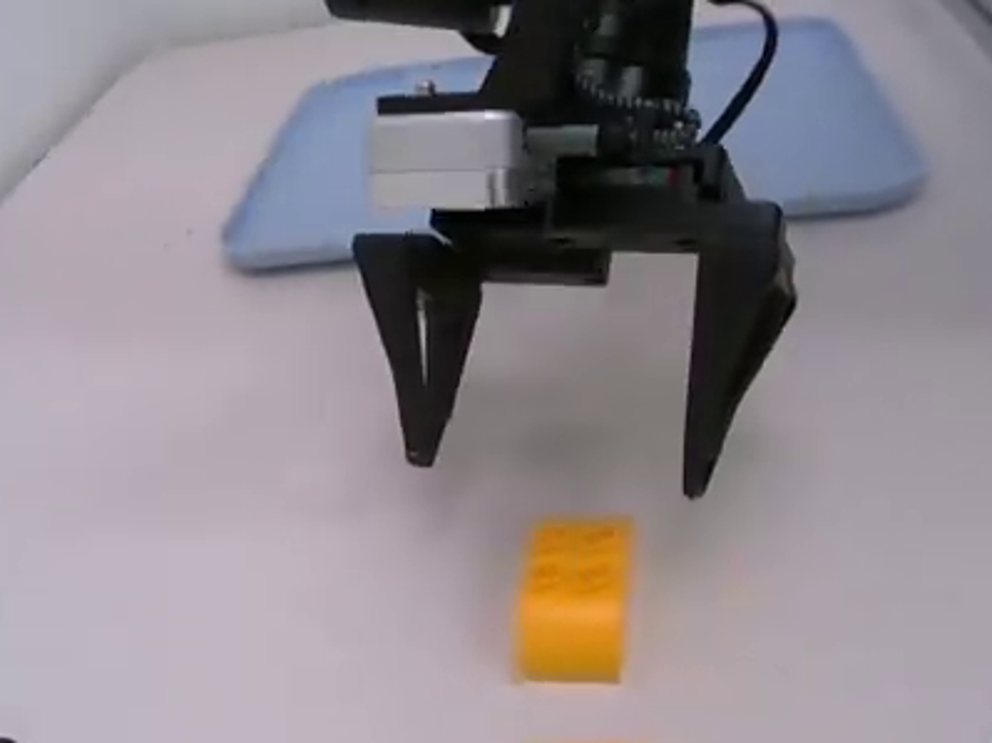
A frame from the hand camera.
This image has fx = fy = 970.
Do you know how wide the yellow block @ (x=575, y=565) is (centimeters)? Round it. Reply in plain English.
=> In reality, the yellow block @ (x=575, y=565) is 3cm wide.
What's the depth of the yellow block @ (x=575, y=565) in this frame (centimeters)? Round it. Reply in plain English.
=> Along the camera's viewing axis, the yellow block @ (x=575, y=565) is 31cm out.
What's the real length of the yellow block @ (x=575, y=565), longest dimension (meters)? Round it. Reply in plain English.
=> The true length of the yellow block @ (x=575, y=565), not its pixel size, is 0.05m.
